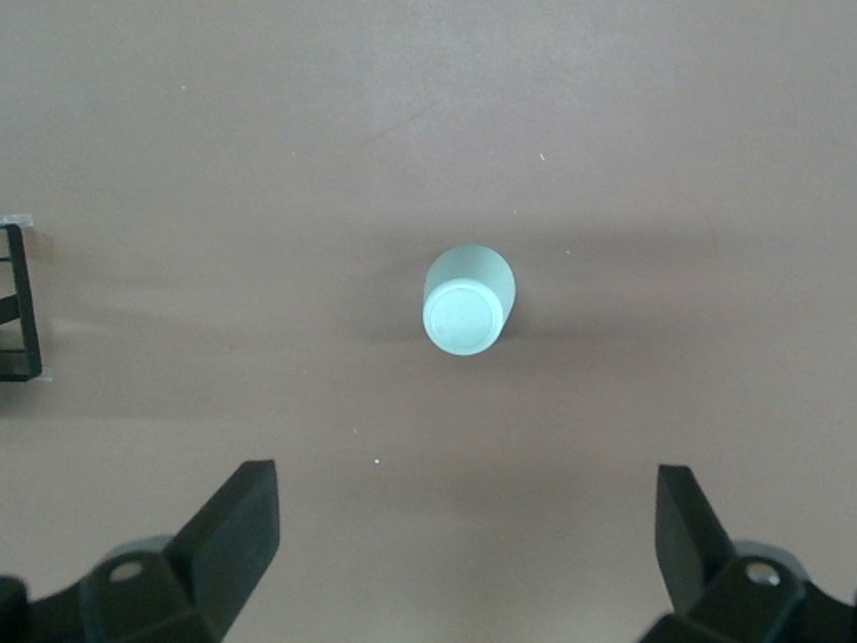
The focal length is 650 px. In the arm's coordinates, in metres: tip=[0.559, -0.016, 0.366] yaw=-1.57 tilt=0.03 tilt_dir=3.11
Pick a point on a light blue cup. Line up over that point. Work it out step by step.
Light blue cup: at (470, 285)
Spot straight below the gripper: (499, 253)
Error right in the image ≈ -0.019 m
Error up in the image ≈ -0.009 m
Image right, in the arm's axes = (cos(yaw), sin(yaw)) = (cos(-1.57), sin(-1.57)) = (0.001, -1.000)
Image up, in the arm's axes = (-sin(yaw), cos(yaw)) = (1.000, 0.001)
Move = error right × image right + error up × image up = -0.019 × (0.001, -1.000) + (-0.009) × (1.000, 0.001) = (-0.009, 0.019) m
New position = tip + move = (0.559, -0.016) + (-0.009, 0.019) = (0.550, 0.003) m
Length of the move = √((-0.009)² + 0.019²) = 0.021 m
Lined up to begin with (within 0.02 m)? 0.021 ≥ 0.02, so no
